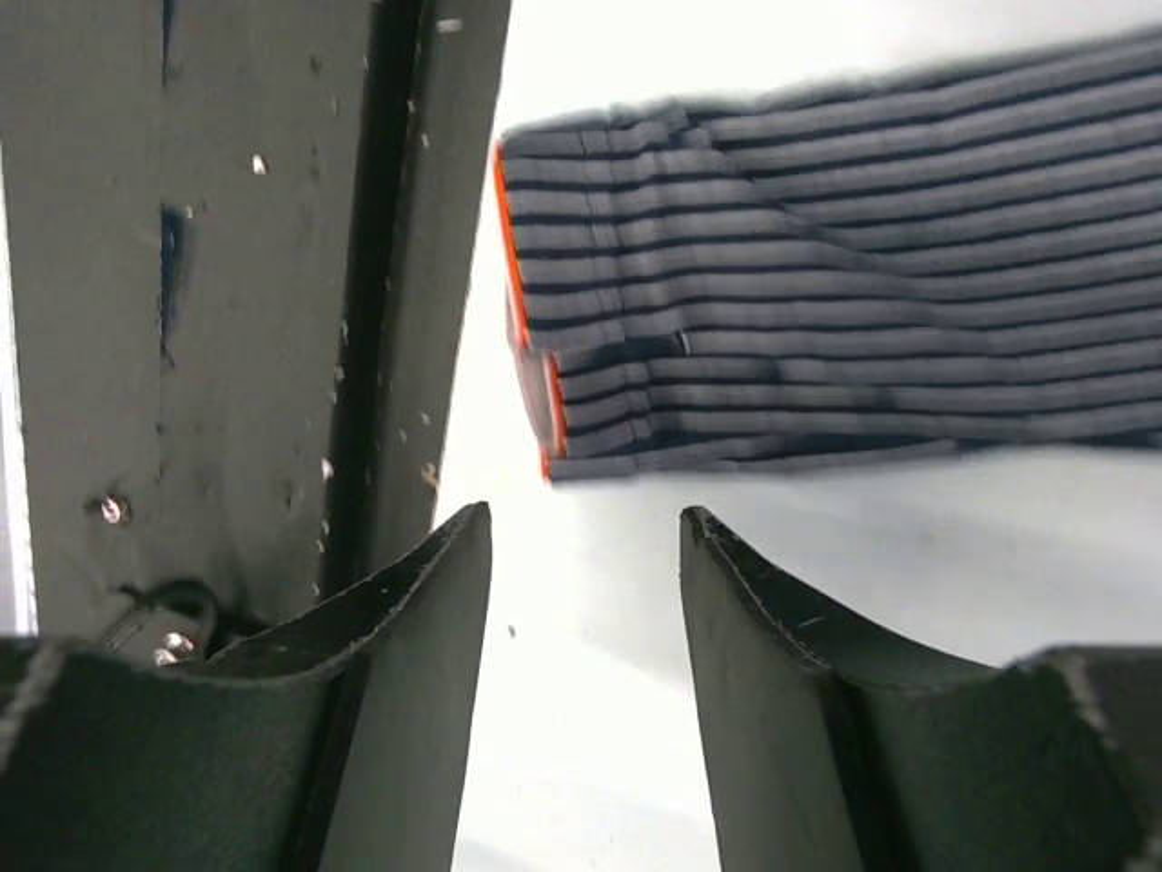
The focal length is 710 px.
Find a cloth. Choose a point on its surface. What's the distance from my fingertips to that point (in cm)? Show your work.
Where the fingertips would meet: at (583, 521), depth ≈ 14.9 cm
Cloth: at (910, 264), depth ≈ 15.5 cm
Forward = object depth - fingertip depth = 15.5 - 14.9 = 0.6 cm
Right of the fingertips ≈ 7.2 cm
Down from the fingertips ≈ -5.6 cm
Total distance = sqrt(forward^2 + right^2 + down^2) = sqrt(0.6^2 + 7.2^2 + (-5.6)^2) = 9.1 cm
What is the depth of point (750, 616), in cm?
8.8
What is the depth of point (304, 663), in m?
0.07
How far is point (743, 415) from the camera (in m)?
0.17
